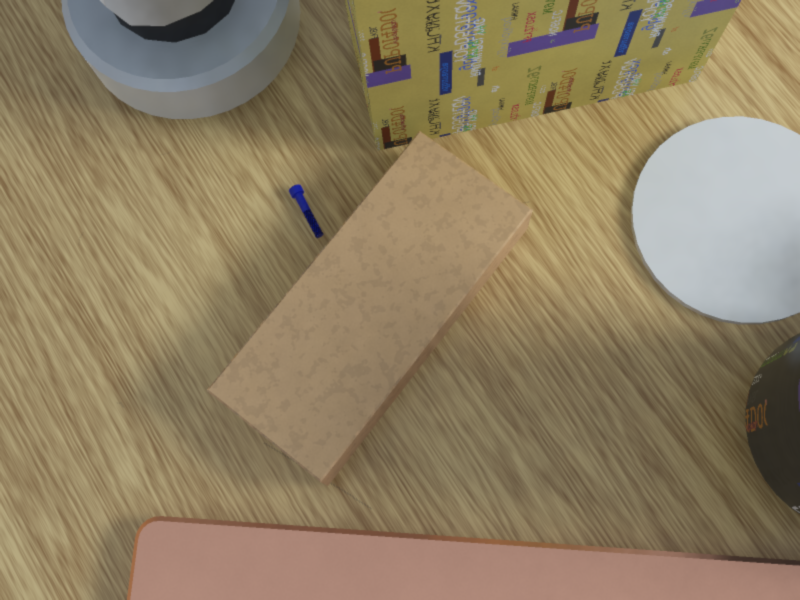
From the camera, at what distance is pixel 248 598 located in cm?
37.1

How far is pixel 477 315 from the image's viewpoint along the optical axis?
0.408 m

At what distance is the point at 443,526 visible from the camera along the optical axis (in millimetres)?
386

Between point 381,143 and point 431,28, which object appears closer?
point 431,28

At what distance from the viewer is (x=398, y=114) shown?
39.7 cm

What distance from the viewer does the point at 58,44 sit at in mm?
449

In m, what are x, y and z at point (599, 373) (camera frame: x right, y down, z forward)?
(0.085, 0.031, 0.399)

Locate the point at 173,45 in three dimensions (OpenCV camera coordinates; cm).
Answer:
(-9.8, -11.0, 40.7)

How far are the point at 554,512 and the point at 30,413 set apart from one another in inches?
8.94

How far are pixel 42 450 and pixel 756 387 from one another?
0.981 ft

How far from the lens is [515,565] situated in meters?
0.370

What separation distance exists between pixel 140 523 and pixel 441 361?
5.64 inches

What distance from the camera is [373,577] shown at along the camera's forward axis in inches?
14.60

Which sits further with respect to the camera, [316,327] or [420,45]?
[316,327]

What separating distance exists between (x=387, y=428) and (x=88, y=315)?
0.465 feet

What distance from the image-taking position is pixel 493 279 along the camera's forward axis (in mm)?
411
